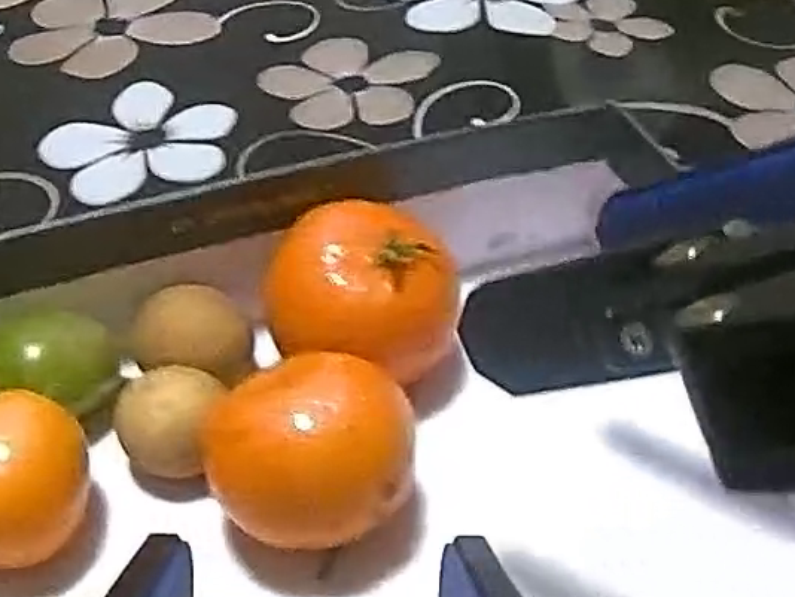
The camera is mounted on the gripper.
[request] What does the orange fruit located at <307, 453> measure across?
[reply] 3.8 cm
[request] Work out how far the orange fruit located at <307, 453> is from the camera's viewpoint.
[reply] 19.3 cm
